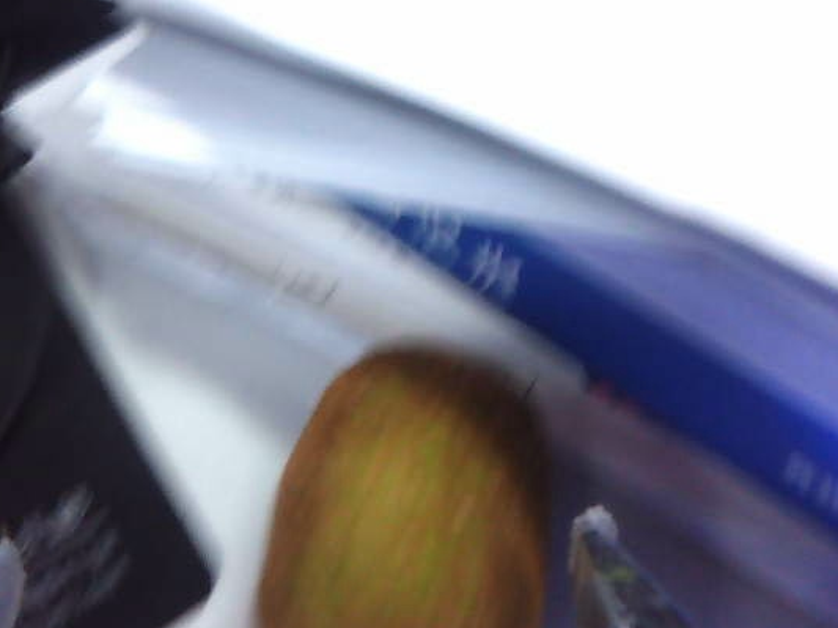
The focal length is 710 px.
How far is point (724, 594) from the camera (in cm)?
15.3
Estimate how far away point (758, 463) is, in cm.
12.4
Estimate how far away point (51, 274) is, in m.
0.261
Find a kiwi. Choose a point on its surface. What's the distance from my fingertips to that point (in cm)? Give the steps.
Where the fingertips would meet: pixel (292, 540), depth: about 9.6 cm
Kiwi: pixel (407, 535), depth: about 12.2 cm
Ahead = object depth - fingertip depth = 12.2 - 9.6 = 2.6 cm
Right of the fingertips: about 1.7 cm
Down from the fingertips: about 0.9 cm
Total distance = sqrt(ahead^2 + right^2 + down^2) = sqrt(2.6^2 + 1.7^2 + 0.9^2) = 3.2 cm
